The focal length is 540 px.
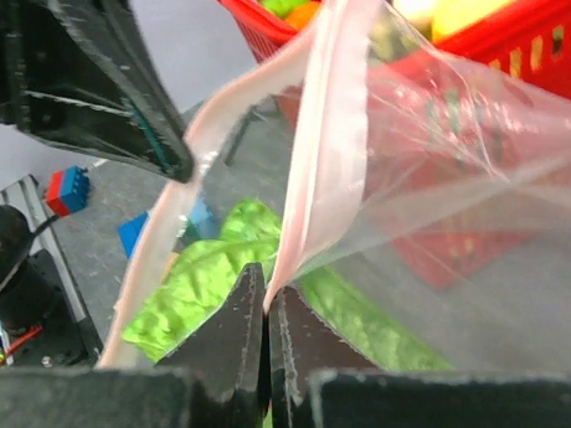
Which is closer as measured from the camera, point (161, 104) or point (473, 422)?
point (473, 422)

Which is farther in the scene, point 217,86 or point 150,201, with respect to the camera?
point 217,86

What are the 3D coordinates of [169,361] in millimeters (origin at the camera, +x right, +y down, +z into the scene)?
(-17, 22, 80)

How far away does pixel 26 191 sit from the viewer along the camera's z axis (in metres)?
0.788

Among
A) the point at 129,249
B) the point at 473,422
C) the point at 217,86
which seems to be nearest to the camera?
the point at 473,422

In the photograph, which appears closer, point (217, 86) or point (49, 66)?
point (49, 66)

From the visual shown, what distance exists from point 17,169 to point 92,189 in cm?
16.5

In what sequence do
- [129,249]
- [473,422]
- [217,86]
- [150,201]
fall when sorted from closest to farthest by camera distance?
[473,422] → [129,249] → [150,201] → [217,86]

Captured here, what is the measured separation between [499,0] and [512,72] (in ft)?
0.151

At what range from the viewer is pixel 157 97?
0.227m

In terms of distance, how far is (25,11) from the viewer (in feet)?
0.696

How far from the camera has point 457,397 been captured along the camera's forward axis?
33mm

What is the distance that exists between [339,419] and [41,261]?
67.8cm

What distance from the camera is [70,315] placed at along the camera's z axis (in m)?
0.558

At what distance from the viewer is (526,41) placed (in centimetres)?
29.5

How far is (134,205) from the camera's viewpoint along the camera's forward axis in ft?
2.231

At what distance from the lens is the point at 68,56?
0.229 metres

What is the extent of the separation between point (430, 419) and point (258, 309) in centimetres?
7.8

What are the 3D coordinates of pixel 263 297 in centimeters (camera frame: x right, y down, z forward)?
(-0.5, 1.8, 11.7)

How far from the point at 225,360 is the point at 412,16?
337 millimetres

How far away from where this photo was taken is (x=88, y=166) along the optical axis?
2.722 feet

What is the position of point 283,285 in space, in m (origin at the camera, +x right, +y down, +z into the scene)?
(0.000, 0.016, 0.119)
